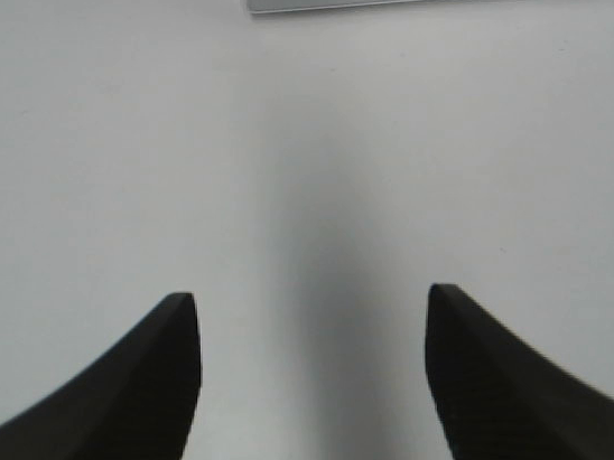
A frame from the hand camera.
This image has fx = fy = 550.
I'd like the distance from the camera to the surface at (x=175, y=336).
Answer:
Around 4.1 in
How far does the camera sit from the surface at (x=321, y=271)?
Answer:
Around 15.6 in
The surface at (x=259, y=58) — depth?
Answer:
Around 16.8 in
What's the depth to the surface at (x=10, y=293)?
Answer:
Around 15.2 in
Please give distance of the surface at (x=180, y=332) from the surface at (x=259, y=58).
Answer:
Around 14.0 in
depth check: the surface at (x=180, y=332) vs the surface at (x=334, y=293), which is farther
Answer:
The surface at (x=334, y=293)
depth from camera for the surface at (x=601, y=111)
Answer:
Around 16.8 in
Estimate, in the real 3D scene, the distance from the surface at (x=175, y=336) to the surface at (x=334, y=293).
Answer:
Around 11.5 in
